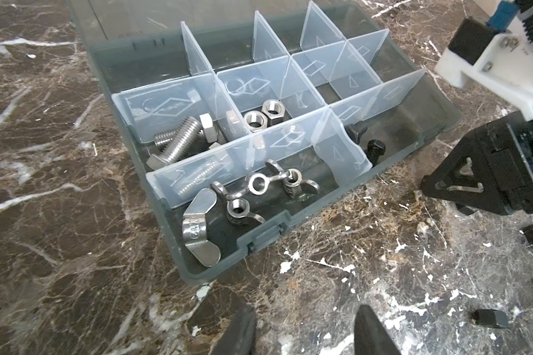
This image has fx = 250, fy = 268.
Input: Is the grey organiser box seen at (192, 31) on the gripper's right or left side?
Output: left
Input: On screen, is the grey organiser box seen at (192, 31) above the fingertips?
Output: yes
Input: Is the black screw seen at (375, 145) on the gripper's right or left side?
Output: right
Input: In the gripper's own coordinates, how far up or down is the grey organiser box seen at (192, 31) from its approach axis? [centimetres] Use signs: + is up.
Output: 9.7
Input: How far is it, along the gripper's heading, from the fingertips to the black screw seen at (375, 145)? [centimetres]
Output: 18.5
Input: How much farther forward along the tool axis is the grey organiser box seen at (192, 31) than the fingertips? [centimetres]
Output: 20.1
